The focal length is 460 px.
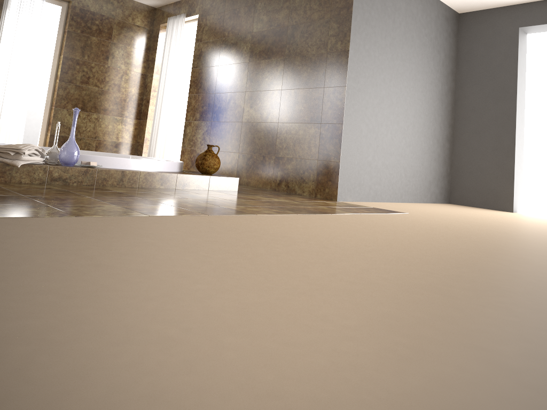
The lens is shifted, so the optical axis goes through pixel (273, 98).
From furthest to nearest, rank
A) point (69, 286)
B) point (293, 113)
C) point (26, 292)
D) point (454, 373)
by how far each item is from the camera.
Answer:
point (293, 113) → point (69, 286) → point (26, 292) → point (454, 373)

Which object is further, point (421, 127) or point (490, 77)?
point (490, 77)

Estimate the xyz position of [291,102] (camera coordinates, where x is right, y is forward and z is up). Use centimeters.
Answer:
(19, 483, -4)

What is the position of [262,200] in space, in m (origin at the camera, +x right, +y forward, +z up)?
(-0.09, 3.45, -0.76)

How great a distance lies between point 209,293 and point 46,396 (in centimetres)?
50

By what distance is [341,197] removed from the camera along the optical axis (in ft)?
14.0

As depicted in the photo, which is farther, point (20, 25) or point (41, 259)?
point (20, 25)

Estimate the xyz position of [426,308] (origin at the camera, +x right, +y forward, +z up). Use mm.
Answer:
(357, 1080, -490)

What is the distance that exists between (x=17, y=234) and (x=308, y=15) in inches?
152

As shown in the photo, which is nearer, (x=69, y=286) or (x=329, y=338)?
(x=329, y=338)

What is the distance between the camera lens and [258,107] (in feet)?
17.0

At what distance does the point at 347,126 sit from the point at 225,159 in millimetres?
1735

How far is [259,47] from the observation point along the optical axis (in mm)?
5343

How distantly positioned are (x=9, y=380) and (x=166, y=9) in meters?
6.81

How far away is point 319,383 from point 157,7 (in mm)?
7090

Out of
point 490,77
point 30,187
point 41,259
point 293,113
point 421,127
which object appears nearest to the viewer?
point 41,259

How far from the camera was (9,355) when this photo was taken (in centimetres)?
64

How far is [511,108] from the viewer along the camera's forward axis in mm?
5492

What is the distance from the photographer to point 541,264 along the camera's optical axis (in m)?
1.88

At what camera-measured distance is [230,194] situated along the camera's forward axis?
12.3ft

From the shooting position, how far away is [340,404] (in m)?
0.60

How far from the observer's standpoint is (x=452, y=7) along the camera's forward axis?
19.5 ft

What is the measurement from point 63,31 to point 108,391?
654cm
